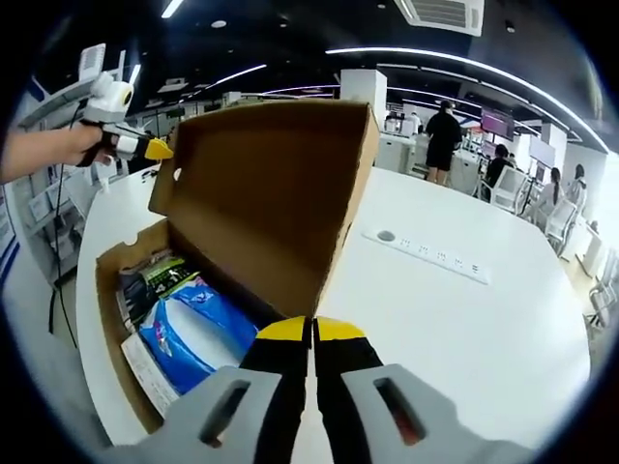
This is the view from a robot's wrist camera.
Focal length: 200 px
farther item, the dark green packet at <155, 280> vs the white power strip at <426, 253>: The white power strip.
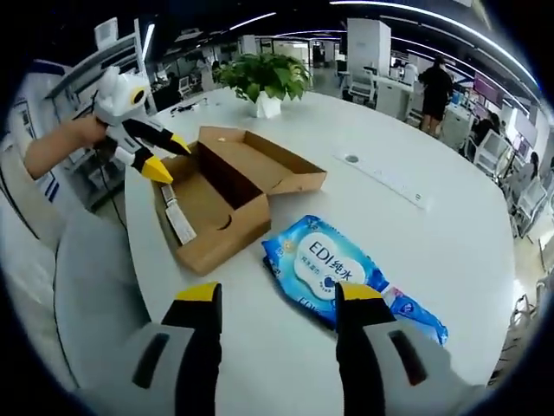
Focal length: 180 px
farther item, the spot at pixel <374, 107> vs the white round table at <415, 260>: The spot at pixel <374, 107>.
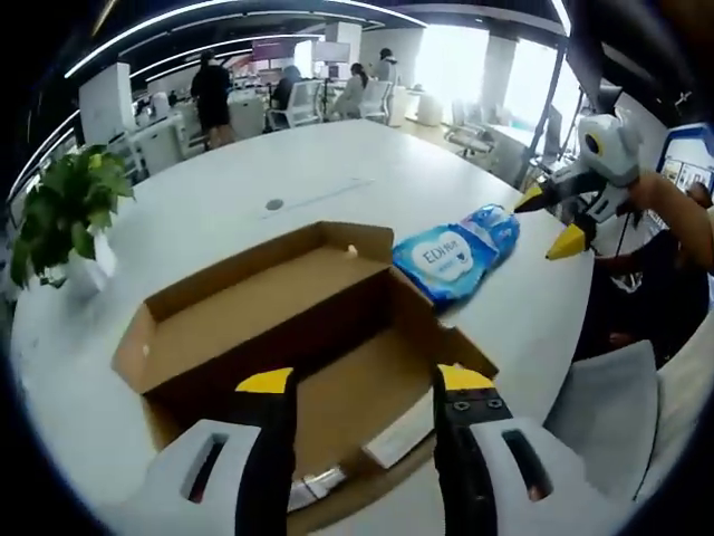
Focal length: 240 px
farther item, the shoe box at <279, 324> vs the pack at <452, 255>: The pack.
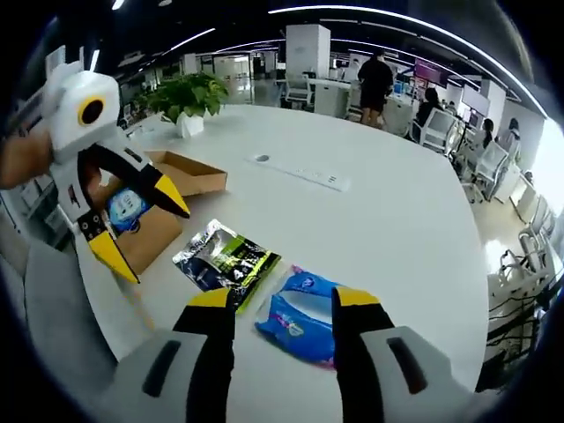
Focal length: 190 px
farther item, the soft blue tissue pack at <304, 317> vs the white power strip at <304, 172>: The white power strip.
